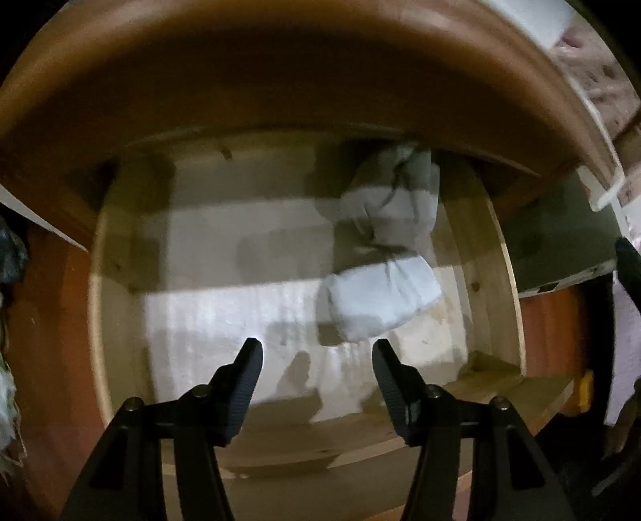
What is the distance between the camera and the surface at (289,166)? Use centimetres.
24.8 cm

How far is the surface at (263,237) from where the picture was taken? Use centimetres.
22.5 cm

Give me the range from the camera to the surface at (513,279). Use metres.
0.181 m

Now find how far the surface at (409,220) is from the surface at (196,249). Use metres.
0.205 m

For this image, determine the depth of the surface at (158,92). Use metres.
0.061 m

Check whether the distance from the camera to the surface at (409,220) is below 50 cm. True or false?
true

